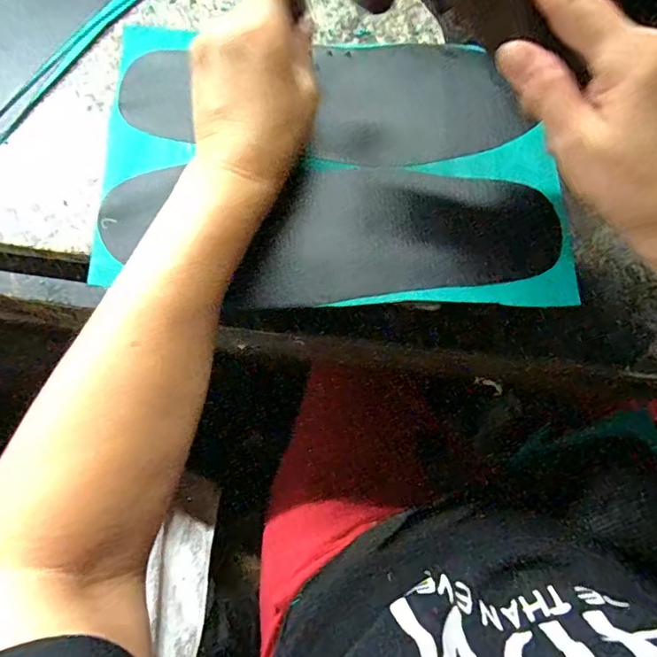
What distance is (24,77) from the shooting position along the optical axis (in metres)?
0.365

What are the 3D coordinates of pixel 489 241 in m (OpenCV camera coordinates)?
(0.102, -0.055, 0.324)

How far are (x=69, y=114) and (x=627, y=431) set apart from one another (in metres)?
0.489

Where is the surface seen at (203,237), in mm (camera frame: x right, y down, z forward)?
(-63, -45, 255)

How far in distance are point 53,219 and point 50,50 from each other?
0.439 feet

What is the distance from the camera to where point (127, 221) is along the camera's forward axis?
31.3cm

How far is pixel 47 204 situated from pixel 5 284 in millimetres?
62

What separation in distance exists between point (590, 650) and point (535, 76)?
0.866ft

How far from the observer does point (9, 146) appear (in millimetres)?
355

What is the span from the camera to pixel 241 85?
0.264 meters

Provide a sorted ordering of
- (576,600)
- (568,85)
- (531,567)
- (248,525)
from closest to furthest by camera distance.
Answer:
(568,85) < (576,600) < (531,567) < (248,525)

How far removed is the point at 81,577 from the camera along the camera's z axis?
0.649 ft

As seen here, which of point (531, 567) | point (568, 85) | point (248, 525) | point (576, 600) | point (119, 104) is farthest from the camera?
point (248, 525)

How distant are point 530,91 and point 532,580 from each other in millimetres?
354

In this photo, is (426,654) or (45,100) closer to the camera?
(426,654)

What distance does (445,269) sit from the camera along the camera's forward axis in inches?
12.85

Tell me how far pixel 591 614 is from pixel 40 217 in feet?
1.342

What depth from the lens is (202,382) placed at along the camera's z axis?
0.257 meters

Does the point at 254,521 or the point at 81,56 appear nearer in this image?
the point at 81,56

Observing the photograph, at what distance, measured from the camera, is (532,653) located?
0.253m

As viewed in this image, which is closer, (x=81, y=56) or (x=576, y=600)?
(x=576, y=600)

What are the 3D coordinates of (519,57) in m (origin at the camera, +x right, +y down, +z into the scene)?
(0.088, -0.125, 0.235)

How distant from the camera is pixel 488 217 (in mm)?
324
